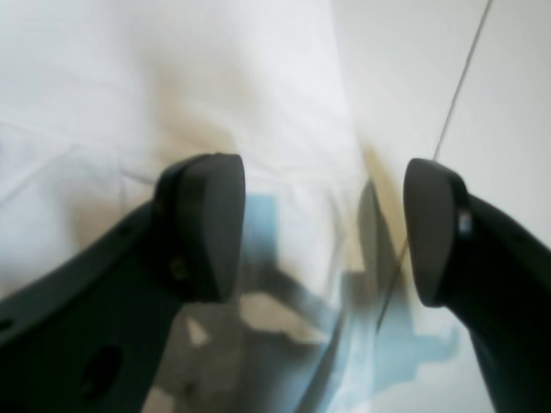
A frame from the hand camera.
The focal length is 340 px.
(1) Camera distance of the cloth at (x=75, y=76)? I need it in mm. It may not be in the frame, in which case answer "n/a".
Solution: 141 millimeters
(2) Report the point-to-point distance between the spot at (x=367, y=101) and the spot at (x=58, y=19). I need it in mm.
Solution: 123 millimeters
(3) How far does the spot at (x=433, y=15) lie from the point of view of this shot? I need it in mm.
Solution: 143 millimeters
